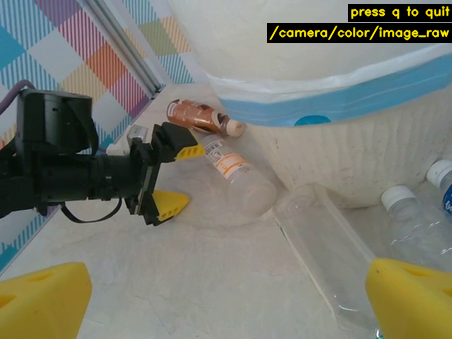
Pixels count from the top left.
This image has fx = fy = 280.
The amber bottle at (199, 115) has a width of 50 mm.
